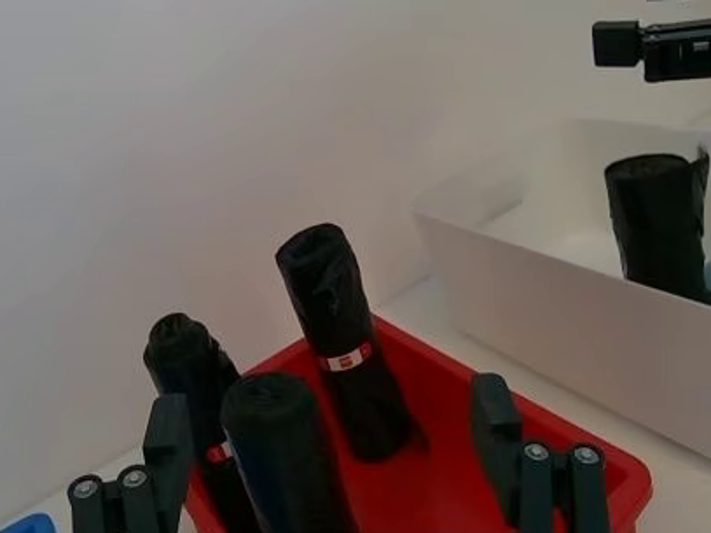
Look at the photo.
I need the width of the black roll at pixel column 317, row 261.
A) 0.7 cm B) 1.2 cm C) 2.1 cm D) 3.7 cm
D)
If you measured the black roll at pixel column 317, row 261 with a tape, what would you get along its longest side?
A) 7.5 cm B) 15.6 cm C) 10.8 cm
B)
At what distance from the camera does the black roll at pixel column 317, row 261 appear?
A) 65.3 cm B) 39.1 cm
B)
